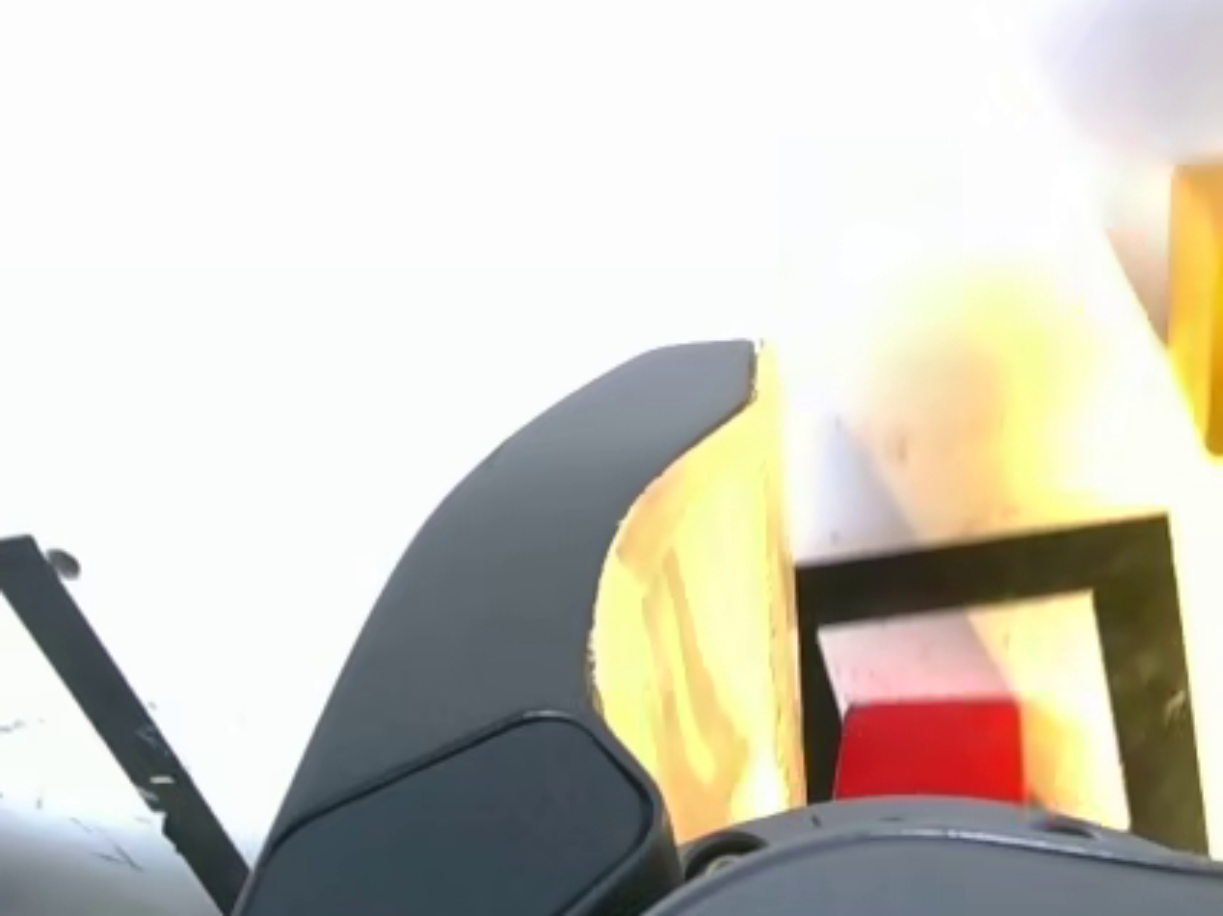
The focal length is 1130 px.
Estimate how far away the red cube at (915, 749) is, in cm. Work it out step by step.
Real size: about 4.0 cm
Edges: (839, 749), (1022, 749)
Size in pixels = 1022 - 839 = 183 px
Distance from the camera = focal length * real size / size in pixels = 1130 * 4.0 / 183 = 24.7 cm
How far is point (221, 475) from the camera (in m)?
0.264
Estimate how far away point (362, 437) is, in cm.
25.2
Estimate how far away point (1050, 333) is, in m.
0.217
